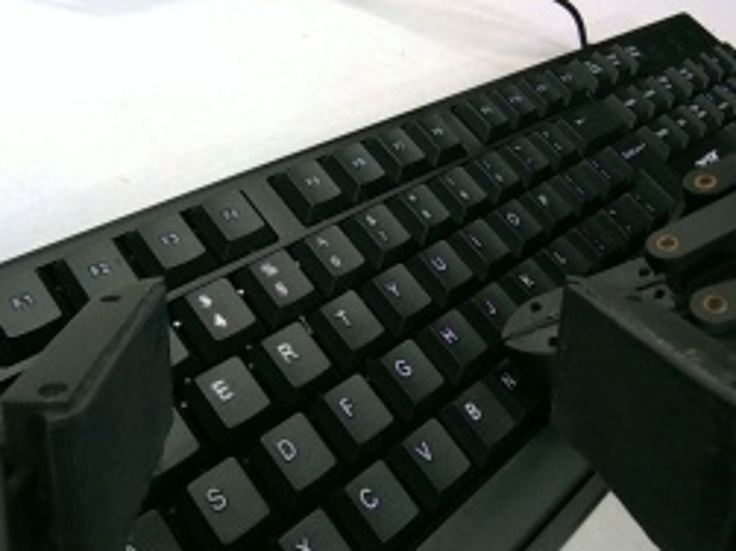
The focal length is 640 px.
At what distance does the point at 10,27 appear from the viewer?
0.208 metres

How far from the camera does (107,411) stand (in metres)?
0.072

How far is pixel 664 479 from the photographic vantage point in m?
0.079

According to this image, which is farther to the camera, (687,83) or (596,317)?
(687,83)

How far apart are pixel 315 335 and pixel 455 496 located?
52 millimetres

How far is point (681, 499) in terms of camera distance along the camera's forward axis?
7.7 centimetres

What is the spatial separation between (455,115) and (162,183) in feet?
0.351

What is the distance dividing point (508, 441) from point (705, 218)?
3.05 inches

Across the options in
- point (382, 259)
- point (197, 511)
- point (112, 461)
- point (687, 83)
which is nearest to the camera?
point (112, 461)

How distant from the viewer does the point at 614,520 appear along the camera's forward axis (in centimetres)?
18.5

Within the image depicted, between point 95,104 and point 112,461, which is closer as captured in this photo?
point 112,461

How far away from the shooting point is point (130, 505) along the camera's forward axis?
0.083 metres

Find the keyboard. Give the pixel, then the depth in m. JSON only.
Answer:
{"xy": [382, 320], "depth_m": 0.172}

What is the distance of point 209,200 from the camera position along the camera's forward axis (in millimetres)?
167

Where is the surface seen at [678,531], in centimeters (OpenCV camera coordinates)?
(3.6, 3.0, 7.8)

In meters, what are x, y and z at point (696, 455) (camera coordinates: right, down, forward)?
(0.036, 0.020, 0.074)

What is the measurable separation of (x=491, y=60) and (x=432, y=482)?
0.220 meters

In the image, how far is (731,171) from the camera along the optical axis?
0.584ft
